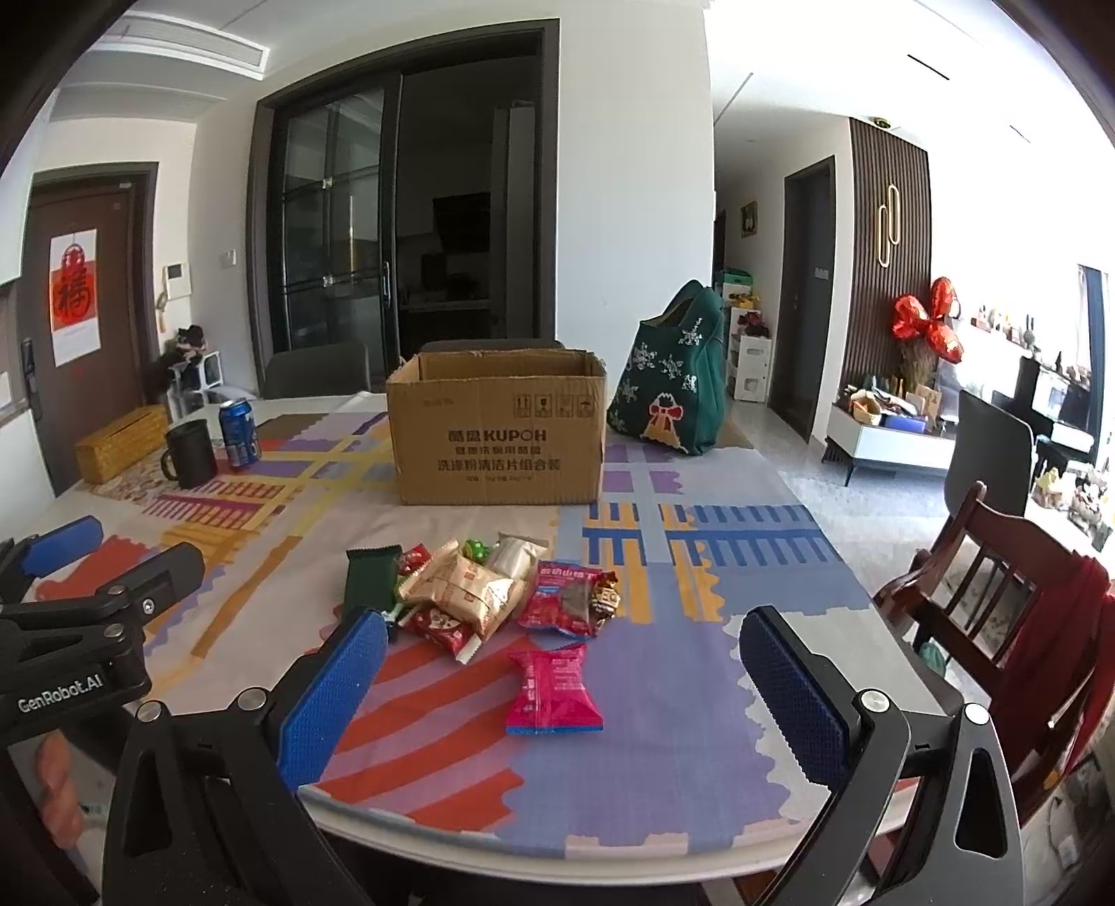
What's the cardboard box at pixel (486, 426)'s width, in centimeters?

~22.5 cm

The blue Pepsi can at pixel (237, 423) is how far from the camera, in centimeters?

~53.6 cm

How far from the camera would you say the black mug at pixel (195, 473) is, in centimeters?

~50.4 cm

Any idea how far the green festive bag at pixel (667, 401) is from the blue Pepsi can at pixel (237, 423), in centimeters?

~66.8 cm

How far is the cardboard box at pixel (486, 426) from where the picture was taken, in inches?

~17.0 in

